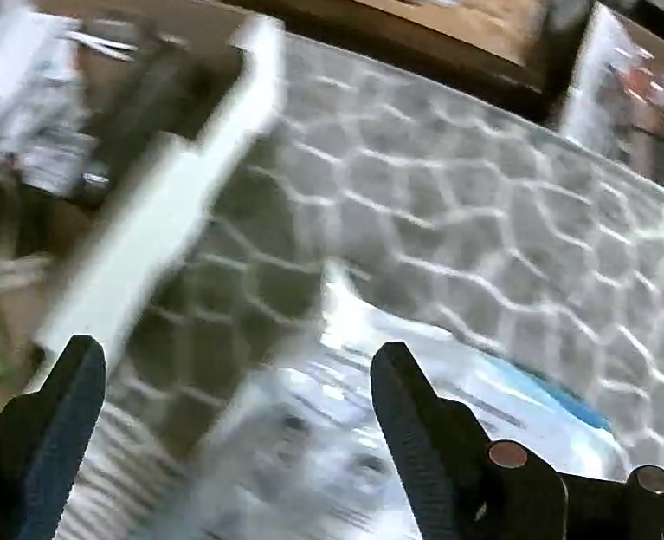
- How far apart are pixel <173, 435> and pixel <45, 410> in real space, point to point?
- 131 millimetres.
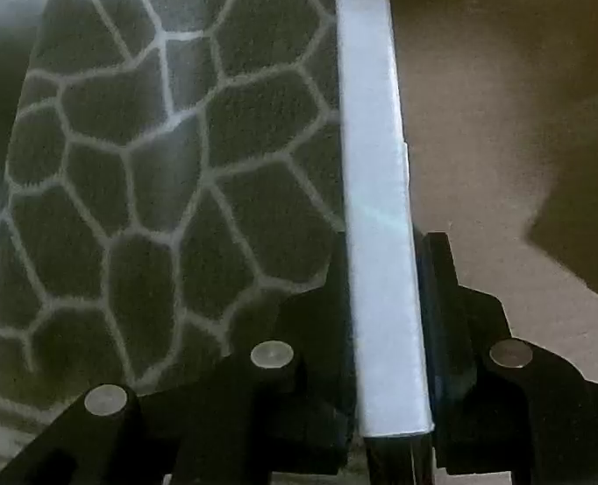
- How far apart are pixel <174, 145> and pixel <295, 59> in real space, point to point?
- 43 millimetres.
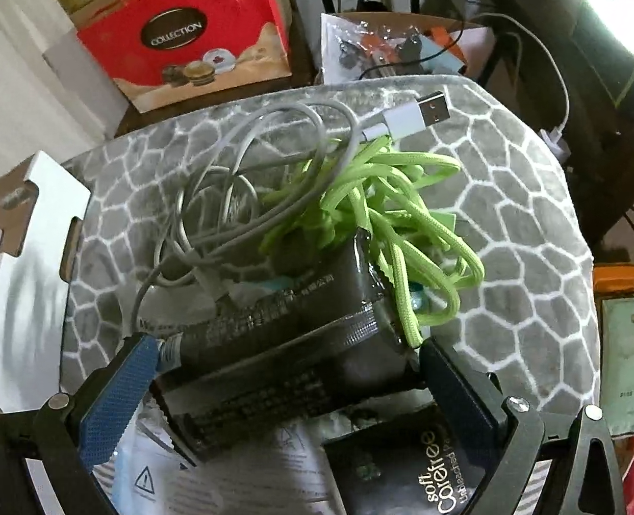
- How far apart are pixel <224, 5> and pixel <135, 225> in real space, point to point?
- 389 millimetres.
